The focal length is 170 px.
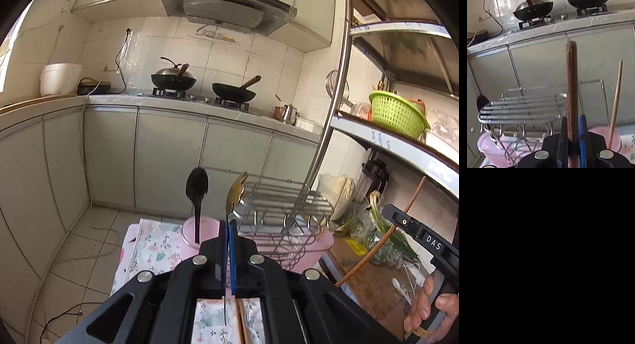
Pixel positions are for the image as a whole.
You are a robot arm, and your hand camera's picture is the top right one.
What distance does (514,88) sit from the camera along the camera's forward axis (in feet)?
3.991

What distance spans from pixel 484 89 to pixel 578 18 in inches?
34.65

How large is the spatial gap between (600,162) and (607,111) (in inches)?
43.51

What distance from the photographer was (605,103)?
1.093m

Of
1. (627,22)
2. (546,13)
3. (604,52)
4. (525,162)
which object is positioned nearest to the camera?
(525,162)

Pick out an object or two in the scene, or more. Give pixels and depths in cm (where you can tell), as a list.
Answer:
- pink cup (615,138): 23.9 cm
- chopstick (616,99)
- pink tray (485,145): 31.4 cm
- long brown wooden utensil (571,88)

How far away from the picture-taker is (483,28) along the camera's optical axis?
66.86 inches

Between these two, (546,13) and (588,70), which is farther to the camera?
(546,13)

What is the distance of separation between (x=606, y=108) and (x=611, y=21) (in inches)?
22.24

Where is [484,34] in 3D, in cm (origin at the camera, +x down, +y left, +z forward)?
(-44.7, 63.0, 146.9)

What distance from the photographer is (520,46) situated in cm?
106.8

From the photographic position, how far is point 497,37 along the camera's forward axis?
44.41 inches

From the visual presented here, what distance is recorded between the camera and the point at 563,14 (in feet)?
4.790

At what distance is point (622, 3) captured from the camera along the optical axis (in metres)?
1.275

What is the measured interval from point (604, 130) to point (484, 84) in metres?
1.181

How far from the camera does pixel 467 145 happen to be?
109.7 centimetres

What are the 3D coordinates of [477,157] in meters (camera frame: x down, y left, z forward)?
(0.562, 0.583, 1.165)

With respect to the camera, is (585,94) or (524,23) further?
(524,23)
